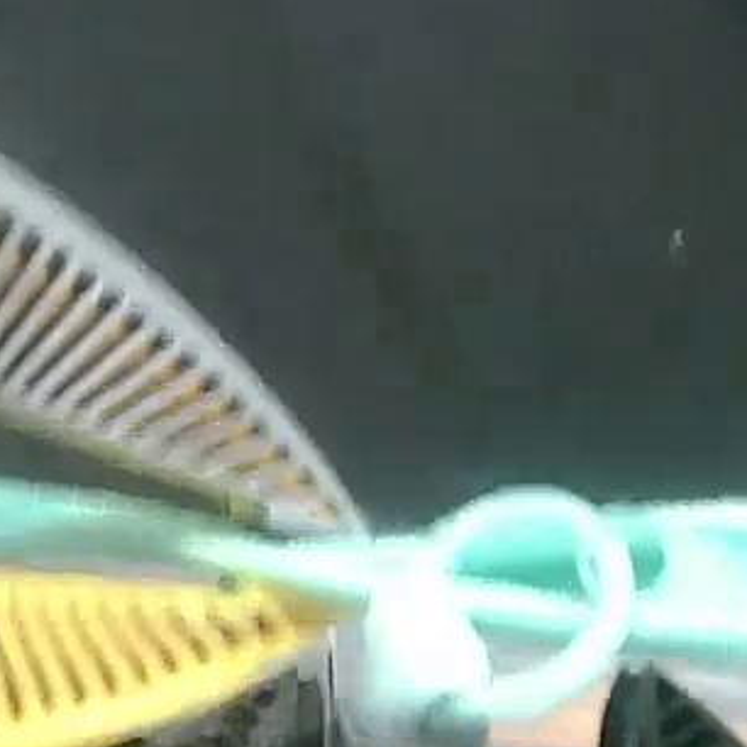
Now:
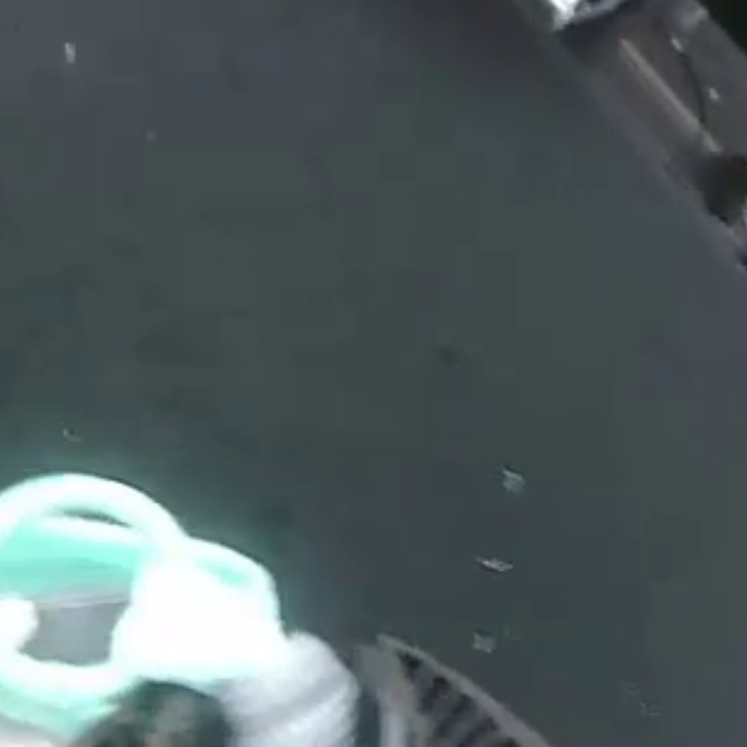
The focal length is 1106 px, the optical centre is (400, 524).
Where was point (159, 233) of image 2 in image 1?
out of view
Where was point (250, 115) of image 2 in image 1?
out of view
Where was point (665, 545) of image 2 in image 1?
out of view
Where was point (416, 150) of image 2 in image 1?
out of view
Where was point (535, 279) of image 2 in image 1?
out of view
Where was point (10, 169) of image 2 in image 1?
[655, 336]
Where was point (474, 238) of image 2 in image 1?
out of view
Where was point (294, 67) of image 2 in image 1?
out of view
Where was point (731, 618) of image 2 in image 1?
out of view
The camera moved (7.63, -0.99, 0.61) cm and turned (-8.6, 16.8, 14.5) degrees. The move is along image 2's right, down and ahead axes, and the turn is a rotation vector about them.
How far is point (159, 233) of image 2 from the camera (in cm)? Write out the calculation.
Match in image 1: out of view, so can't triangulate
Depth by eye ≈ 36.8 cm
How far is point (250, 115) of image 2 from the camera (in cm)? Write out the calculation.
Match in image 1: out of view, so can't triangulate
Depth by eye ≈ 39.4 cm
